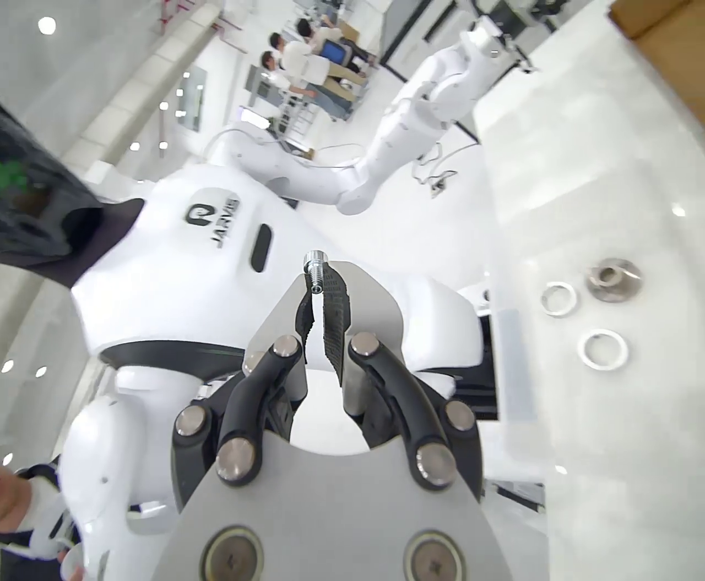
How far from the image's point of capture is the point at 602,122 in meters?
0.37

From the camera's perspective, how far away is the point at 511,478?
0.66 m

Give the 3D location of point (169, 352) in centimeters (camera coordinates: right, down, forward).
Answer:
(-18.2, 7.8, 27.9)

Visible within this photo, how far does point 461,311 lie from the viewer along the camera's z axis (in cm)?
48.7

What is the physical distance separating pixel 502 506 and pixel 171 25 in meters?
8.25

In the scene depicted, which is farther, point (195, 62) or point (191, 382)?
point (195, 62)

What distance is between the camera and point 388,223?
2.17m

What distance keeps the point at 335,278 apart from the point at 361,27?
16.347ft

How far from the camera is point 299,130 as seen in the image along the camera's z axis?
185.42 inches

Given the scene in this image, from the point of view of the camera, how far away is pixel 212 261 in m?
0.28

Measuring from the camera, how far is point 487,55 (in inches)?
14.67

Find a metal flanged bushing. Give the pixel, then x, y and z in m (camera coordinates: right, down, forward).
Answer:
[613,280], at (0.323, 0.002, 0.289)

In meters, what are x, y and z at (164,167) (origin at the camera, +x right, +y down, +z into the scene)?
(-3.771, -2.400, 5.579)

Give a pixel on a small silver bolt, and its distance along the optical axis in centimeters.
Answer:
(316, 262), 12.5 centimeters

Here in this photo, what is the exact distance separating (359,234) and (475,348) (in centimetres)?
218.6

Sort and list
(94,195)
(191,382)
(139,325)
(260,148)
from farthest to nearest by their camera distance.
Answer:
(260,148)
(94,195)
(191,382)
(139,325)

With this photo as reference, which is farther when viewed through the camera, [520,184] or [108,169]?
[108,169]

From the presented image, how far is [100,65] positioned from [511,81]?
21.266 ft

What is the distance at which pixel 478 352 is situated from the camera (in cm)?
48.7
